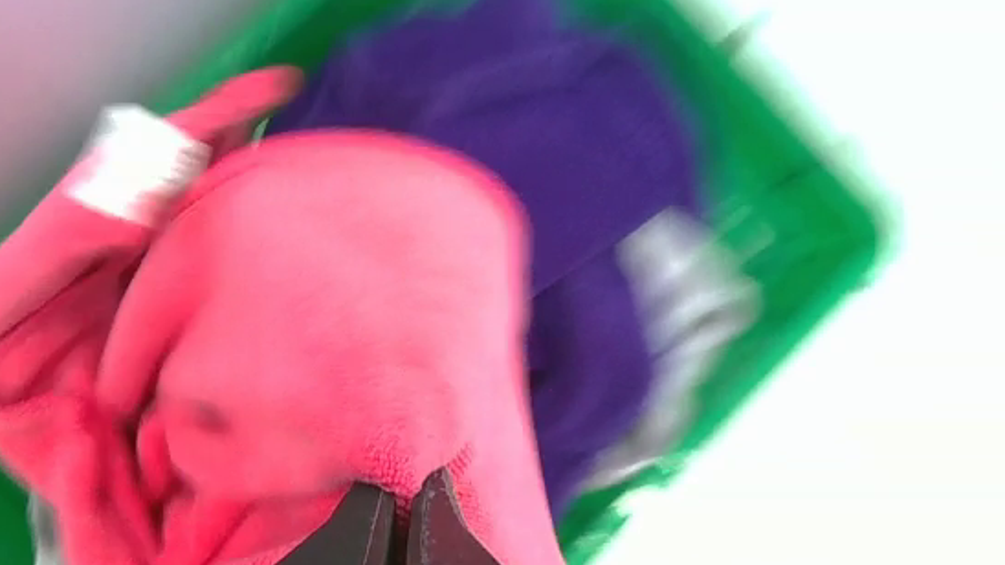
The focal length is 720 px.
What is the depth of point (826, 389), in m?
0.349
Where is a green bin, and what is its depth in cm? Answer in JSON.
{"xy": [804, 233], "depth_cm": 31.5}
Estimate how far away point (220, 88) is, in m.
0.263
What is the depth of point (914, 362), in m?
0.353
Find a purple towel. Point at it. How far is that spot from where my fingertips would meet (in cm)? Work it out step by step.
Where the fingertips would meet: pixel (406, 476), depth ≈ 14.8 cm
Purple towel: pixel (534, 94), depth ≈ 24.8 cm
Ahead = object depth - fingertip depth = 24.8 - 14.8 = 10.0 cm
Right of the fingertips ≈ 3.9 cm
Down from the fingertips ≈ -11.6 cm
Total distance = √(ahead² + right² + down²) = √(10.0² + 3.9² + (-11.6)²) = 15.8 cm
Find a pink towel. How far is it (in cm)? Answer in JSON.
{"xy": [187, 353], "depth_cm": 16.1}
